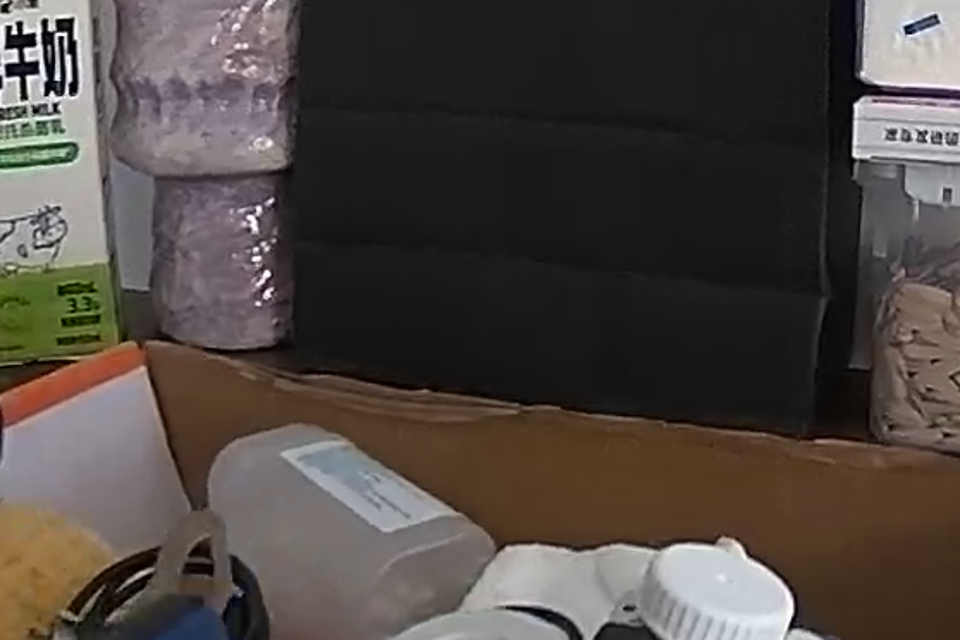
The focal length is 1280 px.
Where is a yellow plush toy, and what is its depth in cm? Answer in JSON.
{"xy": [7, 568], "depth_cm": 27.6}
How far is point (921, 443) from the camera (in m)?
0.524
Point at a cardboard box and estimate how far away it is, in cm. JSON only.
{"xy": [953, 568], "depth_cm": 33.6}
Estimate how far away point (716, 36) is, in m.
0.513
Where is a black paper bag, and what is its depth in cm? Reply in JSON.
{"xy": [572, 148], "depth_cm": 54.6}
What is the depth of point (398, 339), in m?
0.596
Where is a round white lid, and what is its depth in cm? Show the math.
Pixel: (706, 599)
Endpoints: (647, 573), (786, 629)
Apparent size = sqrt((786 - 647)**2 + (629 - 573)**2) = 150 px
Actual size ~ 2.8 cm
Depth = focal length * actual size / apparent size = 1280 * 2.8 / 150 = 23.9 cm
